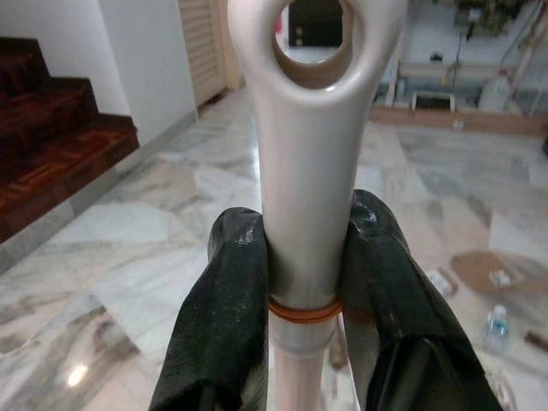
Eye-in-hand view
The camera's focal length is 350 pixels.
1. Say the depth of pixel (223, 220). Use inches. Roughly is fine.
I'd say 4 inches.
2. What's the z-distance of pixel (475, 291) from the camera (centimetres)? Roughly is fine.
Somewhere near 104 centimetres.
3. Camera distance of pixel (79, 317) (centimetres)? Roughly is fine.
It's roughly 105 centimetres from the lens.
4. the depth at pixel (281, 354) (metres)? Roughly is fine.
Around 0.11 metres.
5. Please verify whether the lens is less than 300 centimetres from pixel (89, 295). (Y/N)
Y
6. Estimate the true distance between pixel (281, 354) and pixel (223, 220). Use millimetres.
Estimated: 50 millimetres.
